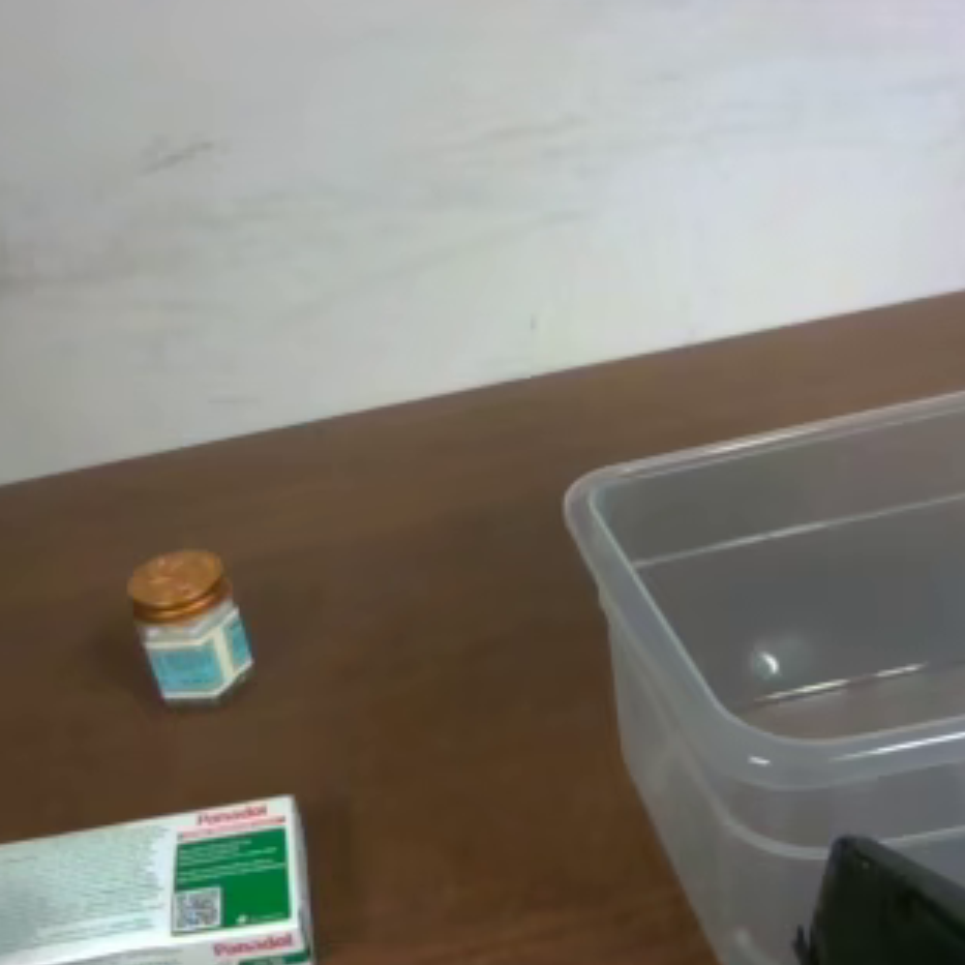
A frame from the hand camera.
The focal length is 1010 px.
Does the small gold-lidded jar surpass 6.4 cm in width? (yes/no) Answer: no
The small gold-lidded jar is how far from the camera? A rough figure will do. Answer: 39 cm
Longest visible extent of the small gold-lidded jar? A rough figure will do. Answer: 6 cm
